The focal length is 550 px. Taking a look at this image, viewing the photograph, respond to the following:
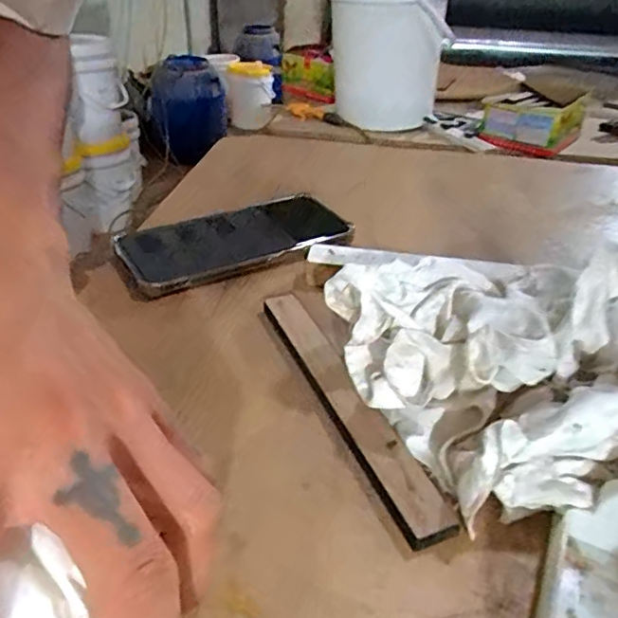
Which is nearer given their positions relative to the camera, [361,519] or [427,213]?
[361,519]

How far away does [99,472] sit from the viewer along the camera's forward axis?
0.144 metres

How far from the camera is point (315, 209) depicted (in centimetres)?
45.6

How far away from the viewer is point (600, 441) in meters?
0.208

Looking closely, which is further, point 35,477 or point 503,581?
point 503,581

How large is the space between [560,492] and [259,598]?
122mm

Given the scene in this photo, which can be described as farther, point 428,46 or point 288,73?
point 288,73

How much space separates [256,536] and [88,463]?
0.099m

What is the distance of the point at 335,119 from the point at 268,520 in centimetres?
148.1

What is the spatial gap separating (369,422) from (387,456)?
0.023 meters

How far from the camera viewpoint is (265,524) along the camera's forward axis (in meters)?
0.225

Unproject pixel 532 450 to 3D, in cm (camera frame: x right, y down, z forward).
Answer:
(8.4, 5.3, 20.9)

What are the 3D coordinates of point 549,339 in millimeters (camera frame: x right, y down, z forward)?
(95, 12, 218)

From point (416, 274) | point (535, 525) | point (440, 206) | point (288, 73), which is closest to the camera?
point (535, 525)

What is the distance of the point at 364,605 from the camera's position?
200mm

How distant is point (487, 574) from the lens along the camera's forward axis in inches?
8.26

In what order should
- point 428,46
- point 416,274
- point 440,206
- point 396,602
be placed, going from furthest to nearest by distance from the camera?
point 428,46, point 440,206, point 416,274, point 396,602

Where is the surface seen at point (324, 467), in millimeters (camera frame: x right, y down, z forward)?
(7, 71, 249)

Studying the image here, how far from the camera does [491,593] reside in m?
0.204

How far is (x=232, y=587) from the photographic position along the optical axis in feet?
0.662

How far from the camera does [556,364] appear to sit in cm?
22.6

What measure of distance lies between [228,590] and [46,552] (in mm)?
75

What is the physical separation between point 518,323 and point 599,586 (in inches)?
4.02
